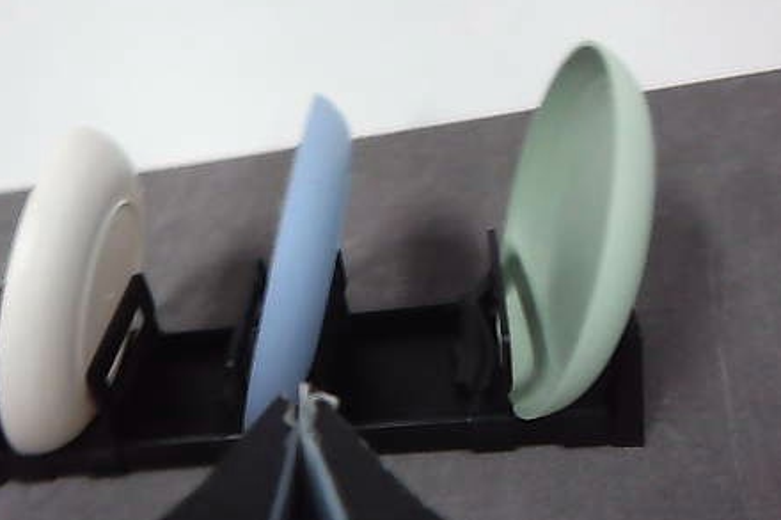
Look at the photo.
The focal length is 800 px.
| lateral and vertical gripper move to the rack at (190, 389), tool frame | 7.8 centimetres to the left, then 20.2 centimetres down. |
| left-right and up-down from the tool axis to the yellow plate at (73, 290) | 12.1 centimetres to the left, then 9.2 centimetres down. |
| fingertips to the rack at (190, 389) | 41.4 centimetres. |
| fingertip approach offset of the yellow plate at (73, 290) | 26.5 centimetres. |
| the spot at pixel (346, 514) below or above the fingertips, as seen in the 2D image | Below. |
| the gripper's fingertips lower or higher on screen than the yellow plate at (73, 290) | Lower. |
